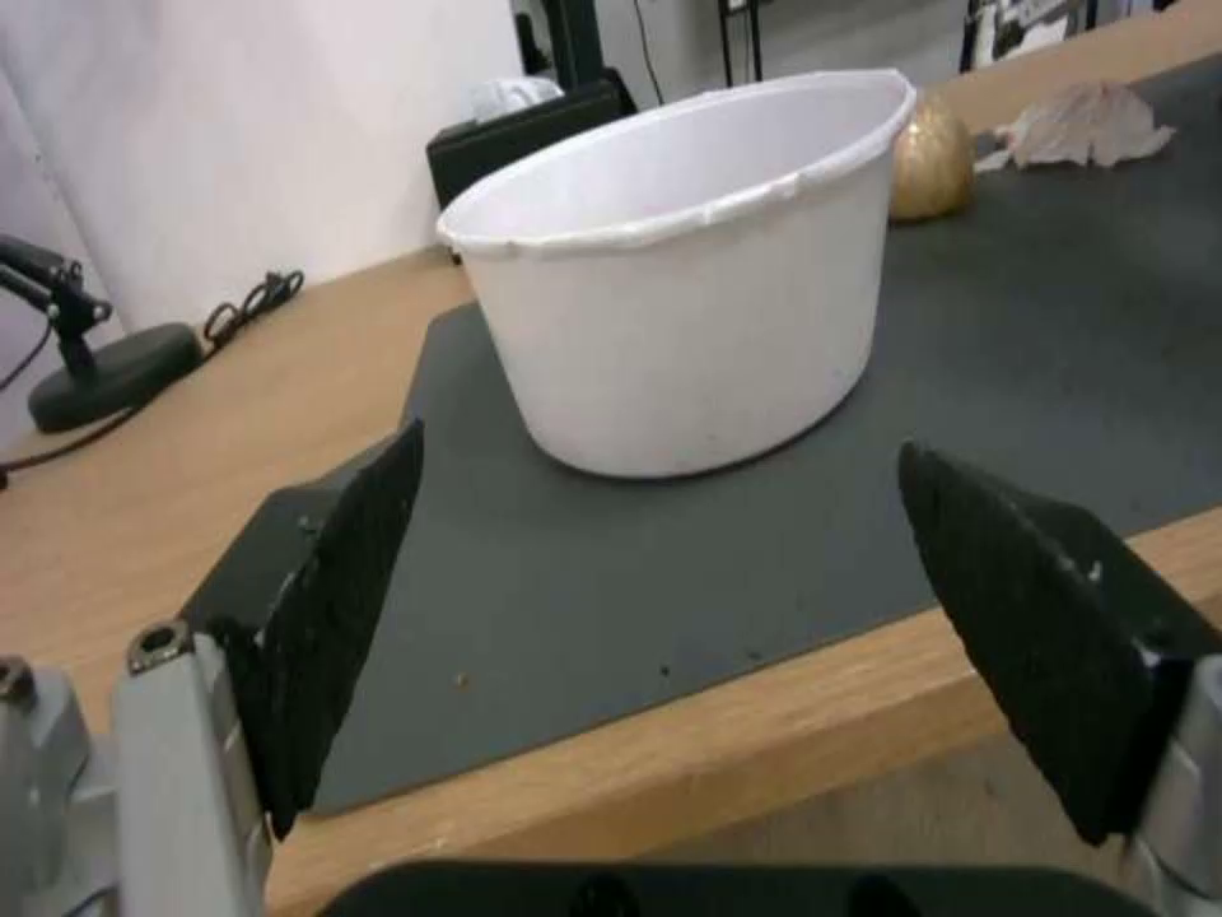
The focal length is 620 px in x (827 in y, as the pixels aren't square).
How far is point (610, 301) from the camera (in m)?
0.226
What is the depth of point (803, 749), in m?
0.178
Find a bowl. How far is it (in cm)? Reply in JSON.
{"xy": [688, 331], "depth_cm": 22.9}
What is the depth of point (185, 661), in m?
0.072
